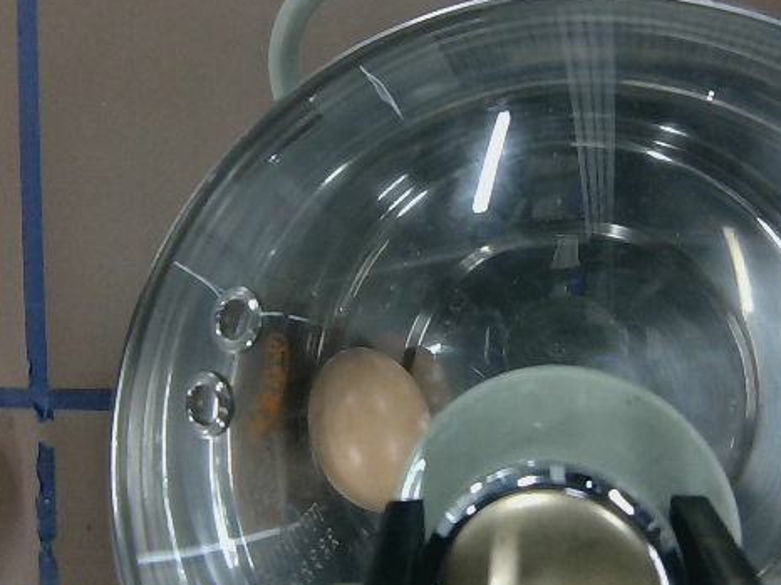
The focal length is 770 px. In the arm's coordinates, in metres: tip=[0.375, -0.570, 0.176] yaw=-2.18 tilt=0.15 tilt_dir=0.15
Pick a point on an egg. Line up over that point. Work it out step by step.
Egg: pixel (367, 414)
Spot straight below the gripper: (547, 546)
Error right in the picture ≈ -0.063 m
Error up in the picture ≈ 0.010 m
Picture right, in the arm's axes = (cos(yaw), sin(yaw)) = (cos(-2.18), sin(-2.18)) = (-0.572, -0.820)
Picture up, in the arm's axes = (-sin(yaw), cos(yaw)) = (0.820, -0.572)
Move = error right × picture right + error up × picture up = -0.063 × (-0.572, -0.820) + 0.010 × (0.820, -0.572) = (0.044, 0.046) m
Target = tip + move = (0.375, -0.570) + (0.044, 0.046) = (0.419, -0.524) m
Distance to move = √(0.044² + 0.046²) = 0.064 m
Lined up before the move (within 0.02 m)? 0.064 ≥ 0.02, so no
